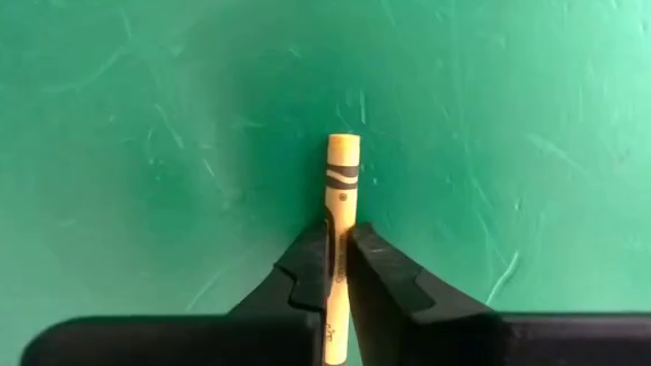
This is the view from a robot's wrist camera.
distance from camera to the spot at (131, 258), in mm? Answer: 101 mm
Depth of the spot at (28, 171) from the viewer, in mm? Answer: 94 mm
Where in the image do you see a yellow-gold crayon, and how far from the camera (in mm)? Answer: (340, 181), 96 mm
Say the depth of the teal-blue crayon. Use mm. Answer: Can't see any teal-blue crayon
